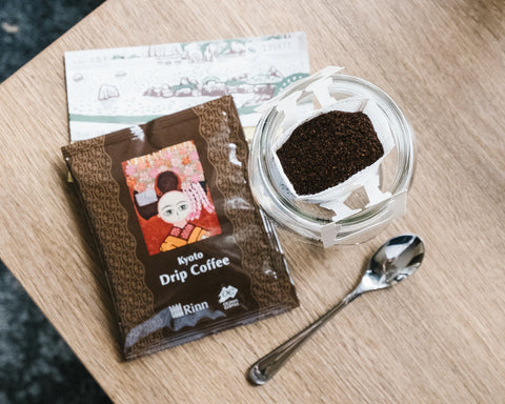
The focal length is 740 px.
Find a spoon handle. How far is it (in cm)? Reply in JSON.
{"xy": [291, 346], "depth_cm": 42.0}
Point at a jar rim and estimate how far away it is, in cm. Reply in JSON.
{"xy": [312, 220], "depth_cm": 36.9}
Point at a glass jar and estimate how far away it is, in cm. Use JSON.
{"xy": [357, 200], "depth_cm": 39.5}
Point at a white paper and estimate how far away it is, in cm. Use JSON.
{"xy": [177, 79], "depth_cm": 43.1}
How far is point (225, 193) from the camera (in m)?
0.421
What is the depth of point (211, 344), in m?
0.423
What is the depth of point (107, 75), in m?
0.430
